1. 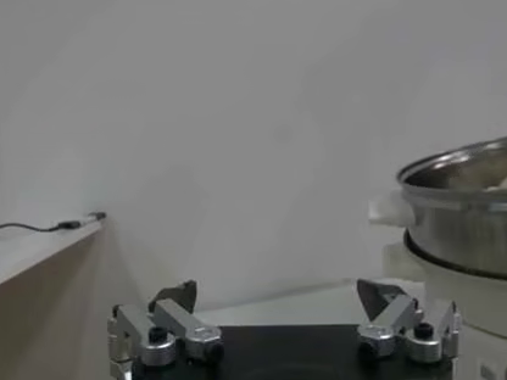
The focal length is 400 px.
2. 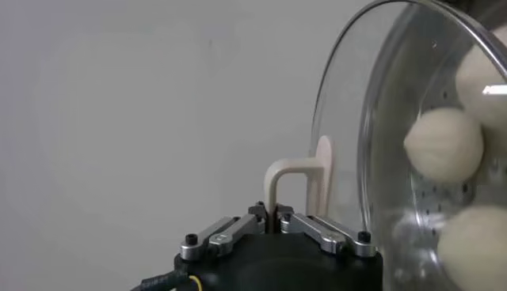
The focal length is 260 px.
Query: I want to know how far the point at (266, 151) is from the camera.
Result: 0.513 metres
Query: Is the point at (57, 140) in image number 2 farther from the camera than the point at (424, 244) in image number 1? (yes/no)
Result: yes
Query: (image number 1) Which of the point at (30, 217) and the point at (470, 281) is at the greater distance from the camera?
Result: the point at (30, 217)
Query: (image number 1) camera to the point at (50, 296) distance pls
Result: 0.790 metres
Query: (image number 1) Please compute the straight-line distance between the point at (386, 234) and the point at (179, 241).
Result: 0.373 metres
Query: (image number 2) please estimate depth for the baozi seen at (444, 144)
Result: 0.244 metres
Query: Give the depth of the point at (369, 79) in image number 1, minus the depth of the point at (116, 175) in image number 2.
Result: 0.110 metres
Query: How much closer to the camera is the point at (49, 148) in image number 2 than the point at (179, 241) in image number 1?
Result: 0.193 metres
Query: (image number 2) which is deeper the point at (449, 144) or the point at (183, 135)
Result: the point at (183, 135)
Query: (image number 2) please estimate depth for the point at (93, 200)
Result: 0.563 metres
